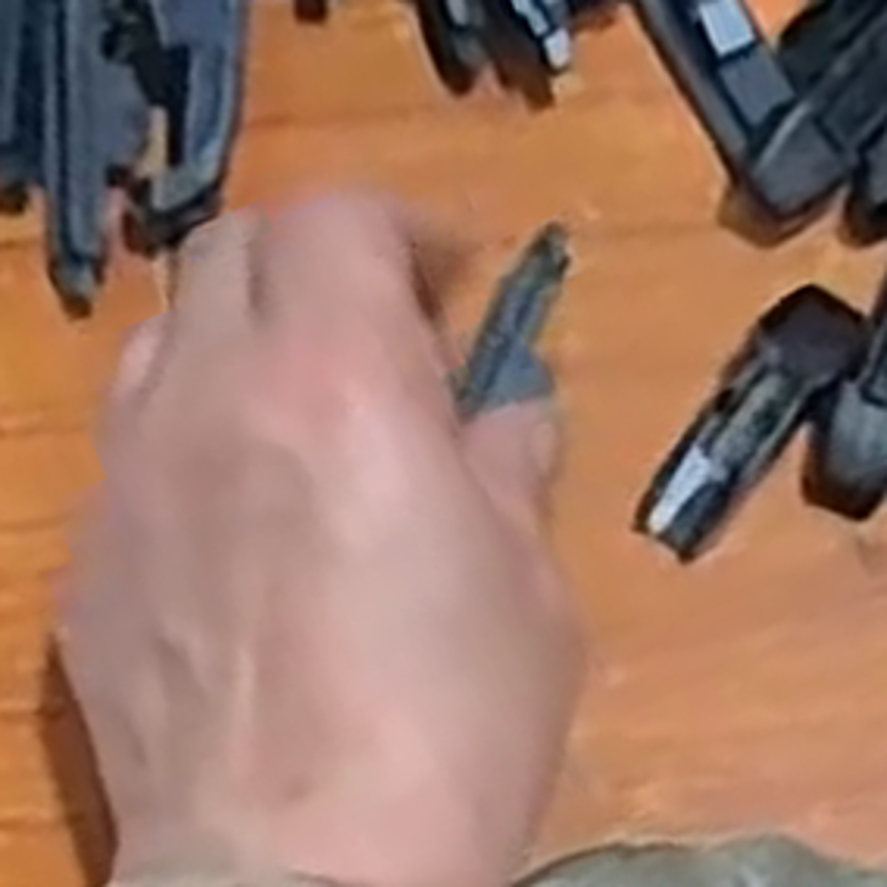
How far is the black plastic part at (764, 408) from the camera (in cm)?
42.9
